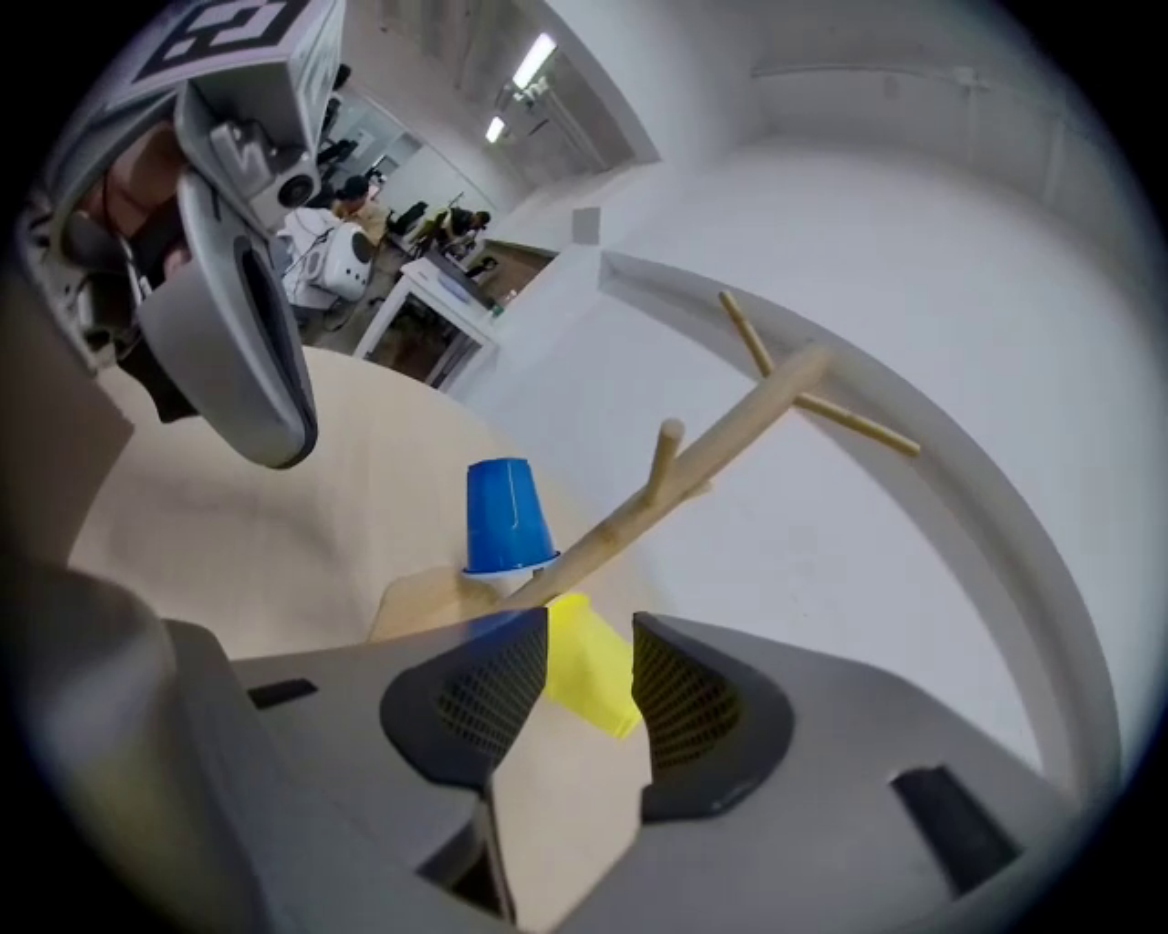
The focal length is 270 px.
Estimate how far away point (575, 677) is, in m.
0.131
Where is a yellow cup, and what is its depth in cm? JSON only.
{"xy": [590, 659], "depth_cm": 13.6}
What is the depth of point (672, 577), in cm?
67.4
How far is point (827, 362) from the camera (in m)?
0.109
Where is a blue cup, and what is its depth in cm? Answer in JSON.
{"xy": [508, 537], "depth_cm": 17.2}
